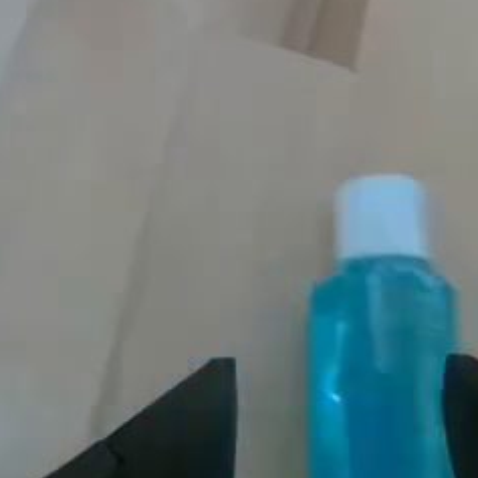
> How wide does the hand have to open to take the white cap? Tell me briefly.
Around 2.1 centimeters, I'd say.
